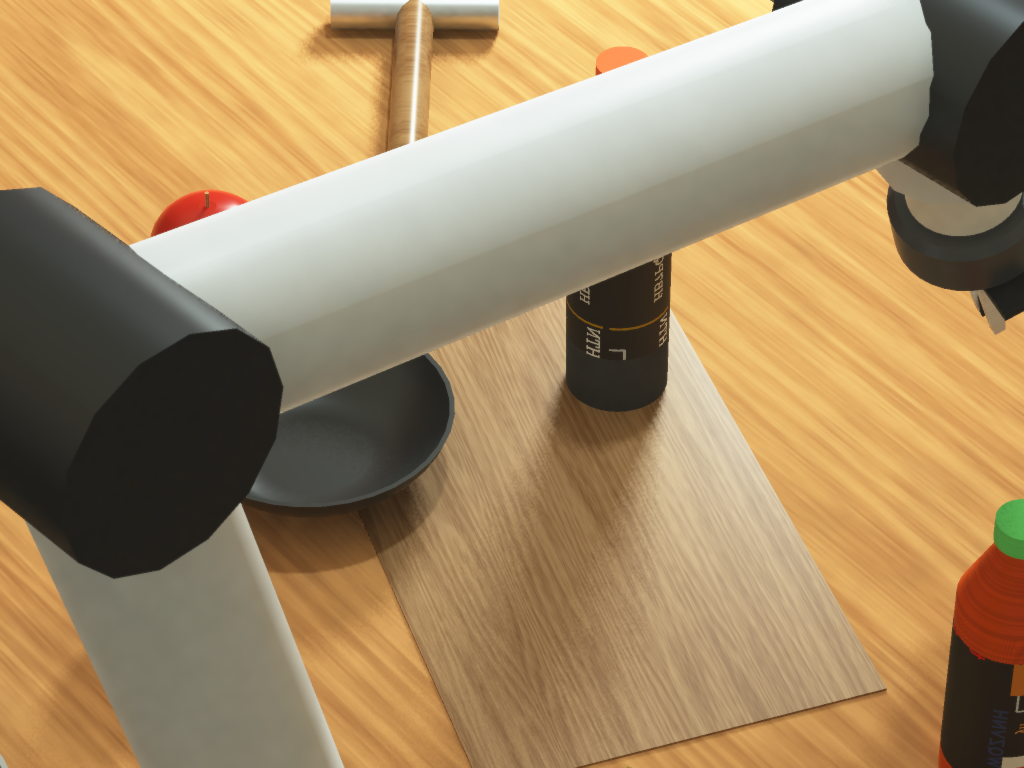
In terms of distance to the camera, which is greater: the spot at x=487, y=17 or the spot at x=703, y=163?
Answer: spot at x=487, y=17
Answer this for the image: the spot at x=490, y=297 closer to the camera than the spot at x=885, y=539?
Answer: yes
Depth to the spot at x=388, y=591, please. Answer in centimetres. Digits only.
Answer: 207
What's the depth of the spot at x=867, y=97 in this frame? Answer in centimetres. Digits only.
Answer: 167
